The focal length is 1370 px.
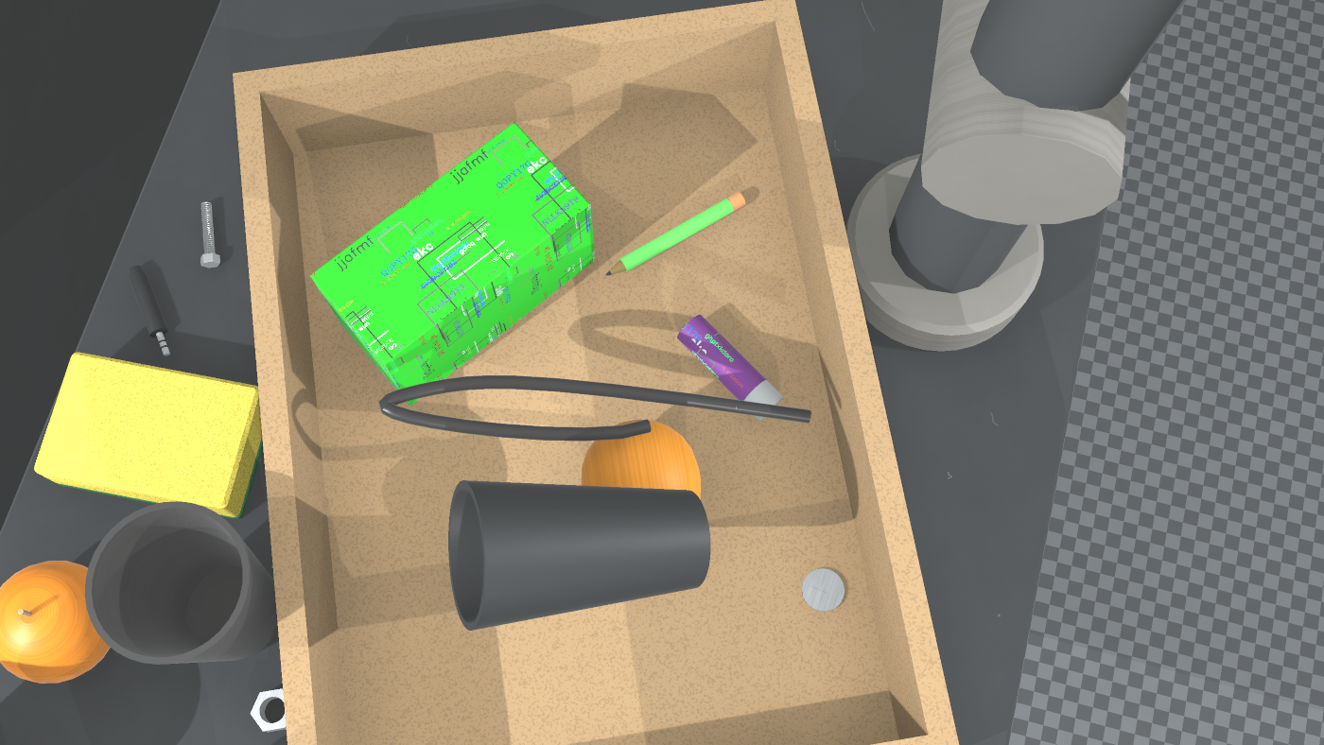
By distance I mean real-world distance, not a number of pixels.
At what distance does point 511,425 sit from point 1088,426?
0.91m

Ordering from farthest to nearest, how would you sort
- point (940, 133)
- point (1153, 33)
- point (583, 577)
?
1. point (583, 577)
2. point (940, 133)
3. point (1153, 33)

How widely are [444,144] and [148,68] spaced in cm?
71.6

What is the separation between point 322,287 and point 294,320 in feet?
0.15

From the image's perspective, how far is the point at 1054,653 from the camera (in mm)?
1346

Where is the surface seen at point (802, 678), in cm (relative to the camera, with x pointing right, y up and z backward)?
(7.2, -15.7, -70.0)

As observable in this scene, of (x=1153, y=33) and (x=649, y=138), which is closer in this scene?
(x=1153, y=33)

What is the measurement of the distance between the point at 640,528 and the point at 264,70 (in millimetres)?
320

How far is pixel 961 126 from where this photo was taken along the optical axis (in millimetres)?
547

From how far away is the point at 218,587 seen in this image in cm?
70.8

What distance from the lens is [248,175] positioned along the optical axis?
69.9 cm

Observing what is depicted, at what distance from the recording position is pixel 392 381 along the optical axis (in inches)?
27.96

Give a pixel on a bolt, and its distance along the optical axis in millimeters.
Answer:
(208, 238), 762 millimeters

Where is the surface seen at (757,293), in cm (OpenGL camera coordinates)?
(5.3, 4.4, -76.1)

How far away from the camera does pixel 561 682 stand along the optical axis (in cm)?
69.7

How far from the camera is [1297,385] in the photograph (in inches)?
56.35

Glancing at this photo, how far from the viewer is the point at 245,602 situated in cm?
61.0

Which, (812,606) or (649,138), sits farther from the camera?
(649,138)
